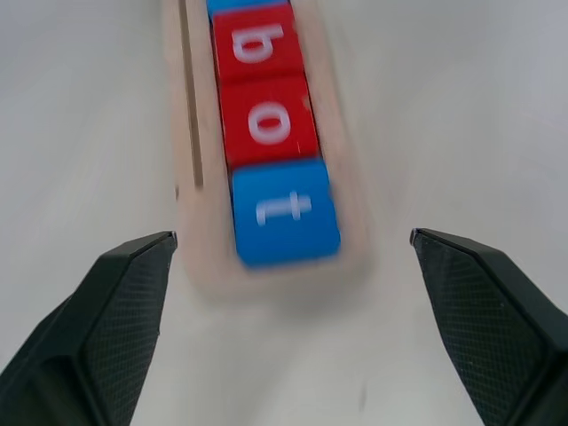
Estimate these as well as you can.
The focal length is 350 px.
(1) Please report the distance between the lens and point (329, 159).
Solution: 12.2cm
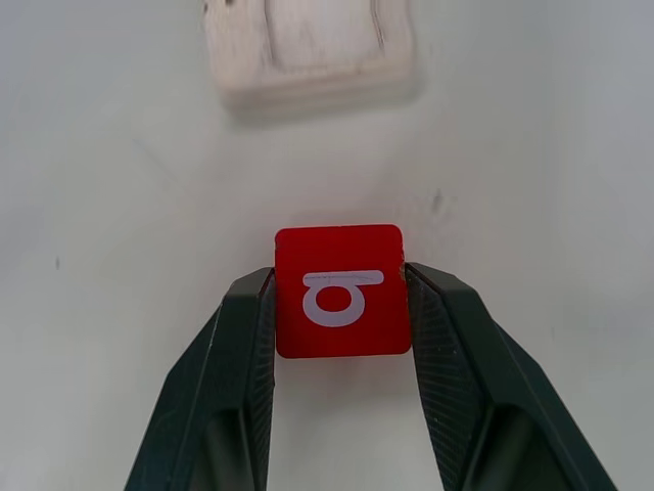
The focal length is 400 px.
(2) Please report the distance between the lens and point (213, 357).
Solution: 6.6cm
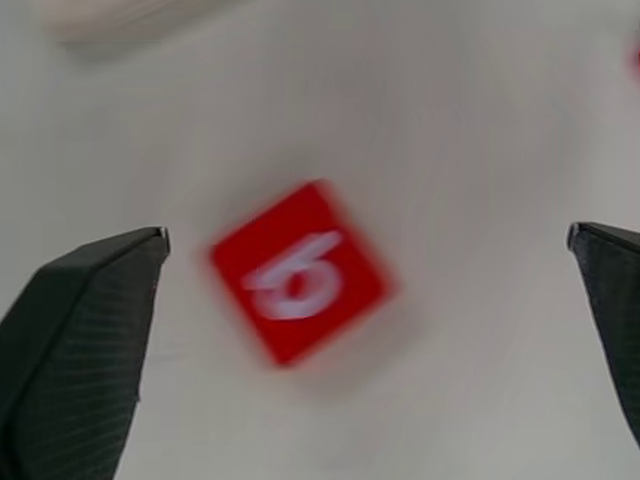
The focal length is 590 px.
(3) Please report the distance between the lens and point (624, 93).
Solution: 15.0cm
